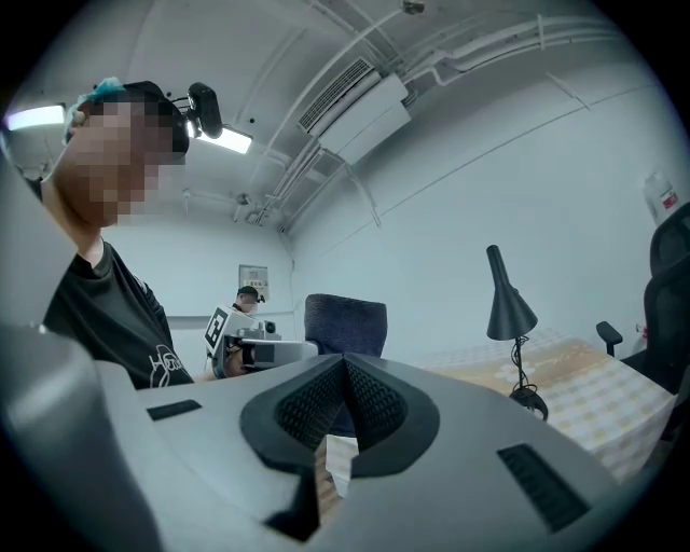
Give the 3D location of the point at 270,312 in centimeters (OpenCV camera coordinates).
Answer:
(-111.8, 58.8, 230.5)

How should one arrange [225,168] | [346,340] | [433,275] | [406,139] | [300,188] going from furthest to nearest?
1. [300,188]
2. [225,168]
3. [406,139]
4. [433,275]
5. [346,340]

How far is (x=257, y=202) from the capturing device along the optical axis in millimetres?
2236

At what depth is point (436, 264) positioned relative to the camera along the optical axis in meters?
1.251

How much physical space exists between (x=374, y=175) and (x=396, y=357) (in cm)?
202.1

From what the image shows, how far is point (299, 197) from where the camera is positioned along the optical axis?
98.64 inches

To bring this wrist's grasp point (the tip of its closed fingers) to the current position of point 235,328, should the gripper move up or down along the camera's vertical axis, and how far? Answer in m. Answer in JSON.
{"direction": "down", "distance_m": 0.023}

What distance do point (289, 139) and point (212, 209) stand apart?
1.573 m

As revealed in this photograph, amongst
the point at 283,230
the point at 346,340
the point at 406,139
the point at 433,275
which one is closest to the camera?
the point at 346,340

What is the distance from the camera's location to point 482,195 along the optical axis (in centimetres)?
99.1

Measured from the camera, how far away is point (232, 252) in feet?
7.047

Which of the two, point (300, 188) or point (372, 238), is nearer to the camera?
point (372, 238)

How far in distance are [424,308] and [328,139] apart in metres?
1.881

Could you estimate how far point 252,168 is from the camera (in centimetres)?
180.8

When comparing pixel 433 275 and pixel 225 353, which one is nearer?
pixel 225 353

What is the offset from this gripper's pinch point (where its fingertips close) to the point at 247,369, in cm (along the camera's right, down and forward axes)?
(-11.4, 6.8, 6.3)

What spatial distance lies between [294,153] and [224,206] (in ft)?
4.361

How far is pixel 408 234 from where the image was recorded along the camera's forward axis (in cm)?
145.2

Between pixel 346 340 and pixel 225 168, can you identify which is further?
pixel 225 168

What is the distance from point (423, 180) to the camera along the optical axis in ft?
4.453

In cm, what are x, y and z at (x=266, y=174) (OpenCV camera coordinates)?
(-108.5, -140.0, 195.7)

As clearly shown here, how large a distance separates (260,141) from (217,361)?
2.352 meters

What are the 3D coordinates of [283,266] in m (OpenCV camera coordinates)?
(-1.051, -0.113, 2.704)

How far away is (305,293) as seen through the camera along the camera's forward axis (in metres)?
2.480

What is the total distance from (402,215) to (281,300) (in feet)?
6.968

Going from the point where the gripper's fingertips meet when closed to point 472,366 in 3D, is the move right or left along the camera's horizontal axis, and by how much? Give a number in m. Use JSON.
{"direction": "right", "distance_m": 0.712}

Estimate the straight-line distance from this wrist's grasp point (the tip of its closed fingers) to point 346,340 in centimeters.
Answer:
5.2
